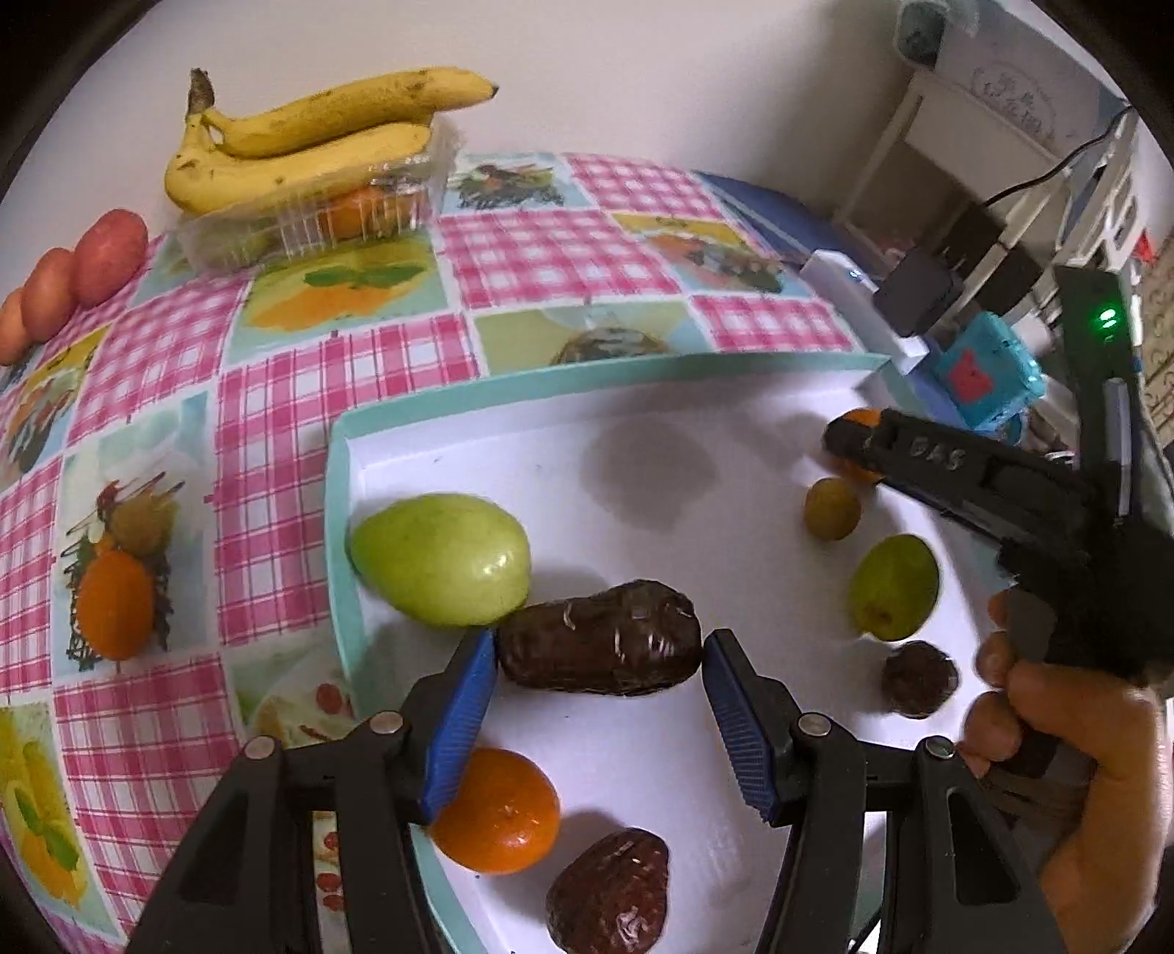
To be placed on the white tray near [661, 434], does the dark brown wrinkled fruit near [599, 648] have to go down or up in the frame?
a) down b) up
=> b) up
Tell me the move, in the camera's own directions (left/right, up/down, forward/back), that brings the small green fruit near [894, 585] to where the large green fruit near [441, 558] is.
a) 16 cm to the right / 2 cm up / 3 cm back b) 16 cm to the left / 2 cm up / 3 cm back
=> b) 16 cm to the left / 2 cm up / 3 cm back
Compared to the white tray near [661, 434], is the large green fruit near [441, 558] more to the left or to the right in this photo?
a) right b) left
=> b) left
Is the large green fruit near [441, 558] too wide for fingers limited to a 1.7 cm opening?
a) Yes b) No
=> a) Yes
Which is it for the white tray near [661, 434] to reach the dark brown wrinkled fruit near [599, 648]: farther from the camera, or closer to it?
a) farther b) closer
=> b) closer
Measured against the dark brown wrinkled fruit near [599, 648], does the small green fruit near [894, 585] sit left or right in the frame?
a) right b) left
=> a) right
